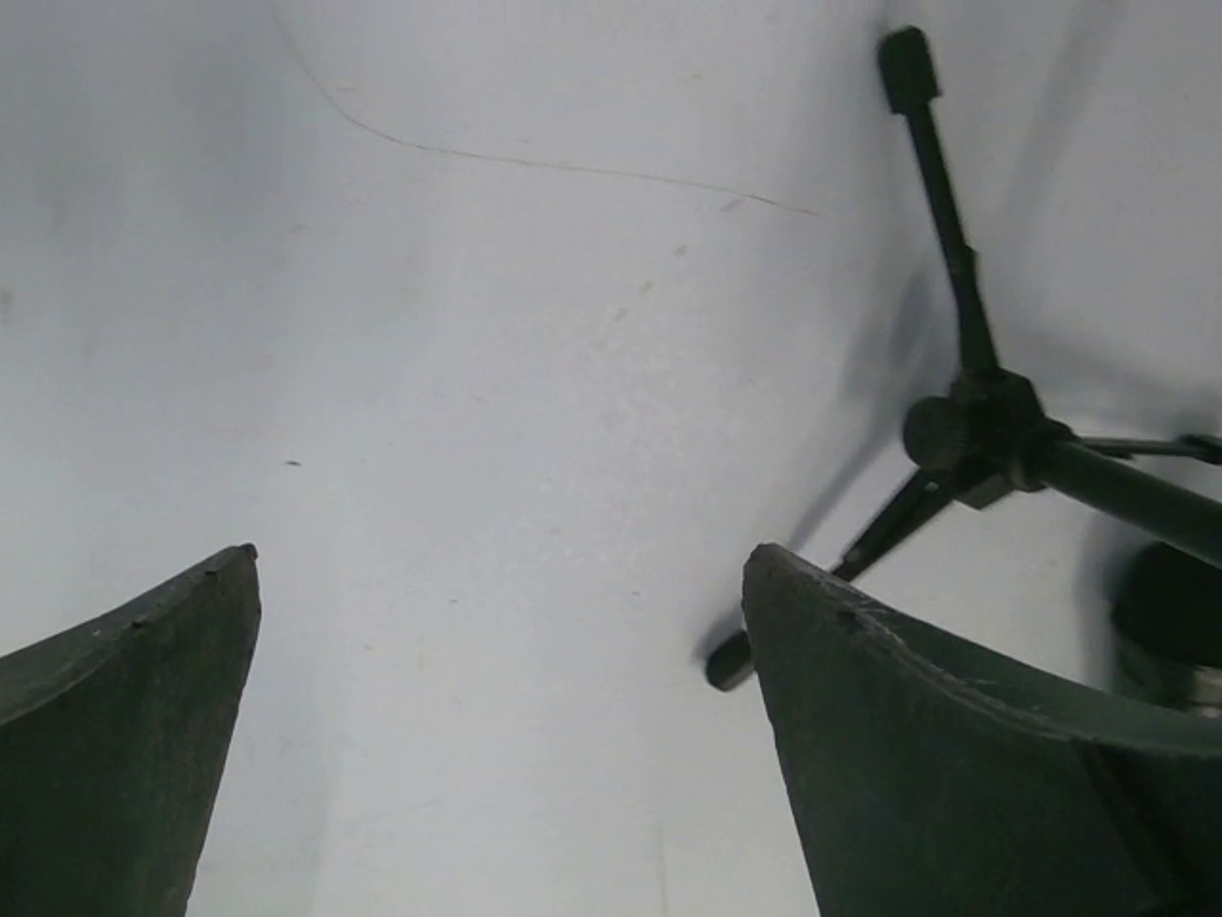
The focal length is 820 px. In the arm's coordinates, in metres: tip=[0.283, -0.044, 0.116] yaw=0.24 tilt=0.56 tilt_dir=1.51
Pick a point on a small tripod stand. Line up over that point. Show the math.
Small tripod stand: at (984, 444)
Where the gripper would land: (440, 408)
Error right in the picture ≈ 0.160 m
Error up in the picture ≈ -0.011 m
Picture right, in the arm's axes = (cos(yaw), sin(yaw)) = (cos(0.24), sin(0.24)) = (0.971, 0.238)
Picture up, in the arm's axes = (-sin(yaw), cos(yaw)) = (-0.238, 0.971)
Move = error right · picture right + error up · picture up = 0.160 · (0.971, 0.238) + (-0.011) · (-0.238, 0.971) = (0.158, 0.027) m
Goal = tip + move = (0.283, -0.044) + (0.158, 0.027) = (0.441, -0.017) m
Distance to move = √(0.158² + 0.027²) = 0.160 m
Lined up before moving (within 0.02 m)? 0.160 ≥ 0.02, so no
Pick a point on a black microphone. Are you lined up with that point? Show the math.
Black microphone: at (1192, 616)
Where the gripper would land: (440, 408)
Error right in the picture ≈ 0.263 m
Error up in the picture ≈ -0.084 m
Picture right, in the arm's axes = (cos(yaw), sin(yaw)) = (cos(0.24), sin(0.24)) = (0.971, 0.238)
Picture up, in the arm's axes = (-sin(yaw), cos(yaw)) = (-0.238, 0.971)
Move = error right · picture right + error up · picture up = 0.263 · (0.971, 0.238) + (-0.084) · (-0.238, 0.971) = (0.275, -0.019) m
Goal = tip + move = (0.283, -0.044) + (0.275, -0.019) = (0.558, -0.063) m
Distance to move = √(0.275² + (-0.019)²) = 0.276 m
Lined up (within 0.02 m)? 0.276 ≥ 0.02, so no
